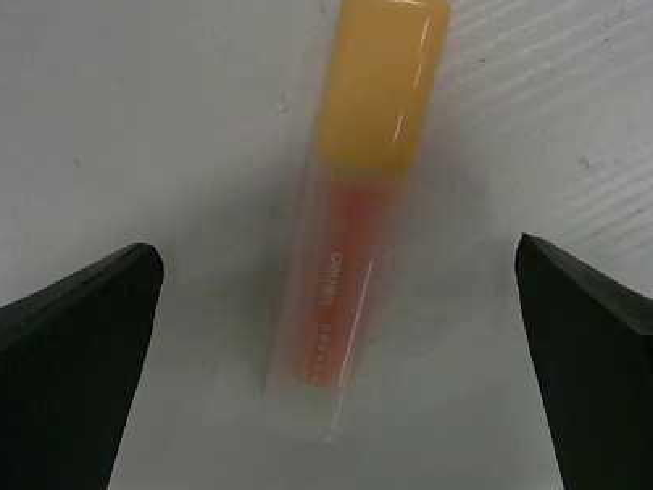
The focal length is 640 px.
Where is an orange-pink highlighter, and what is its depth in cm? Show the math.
Location: (353, 218)
Edges: (305, 189), (398, 212)
Apparent span = √((398 - 305)² + (212 - 189)²) = 96 px
True span ≈ 2.4 cm
Depth = focal length × true span / apparent span = 640 × 2.4 / 96 = 16.0 cm
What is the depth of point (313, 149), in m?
0.155
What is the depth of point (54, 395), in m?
0.098
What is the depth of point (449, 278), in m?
0.169
